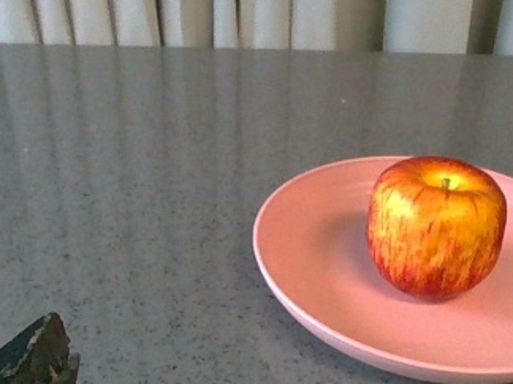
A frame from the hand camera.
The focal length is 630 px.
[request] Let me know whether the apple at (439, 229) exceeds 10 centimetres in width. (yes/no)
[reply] No.
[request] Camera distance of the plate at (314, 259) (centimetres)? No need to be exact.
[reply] 36
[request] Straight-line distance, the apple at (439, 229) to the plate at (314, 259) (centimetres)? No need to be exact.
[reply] 8
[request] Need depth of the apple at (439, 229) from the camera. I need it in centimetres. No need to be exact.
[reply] 30
